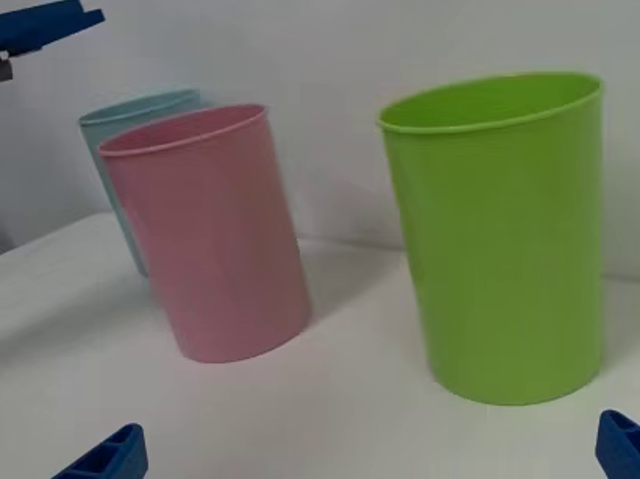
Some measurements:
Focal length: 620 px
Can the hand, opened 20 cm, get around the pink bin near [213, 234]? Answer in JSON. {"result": true}
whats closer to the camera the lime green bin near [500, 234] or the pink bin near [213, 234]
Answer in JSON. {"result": "lime green bin"}
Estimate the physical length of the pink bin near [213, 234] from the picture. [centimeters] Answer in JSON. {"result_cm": 26.2}
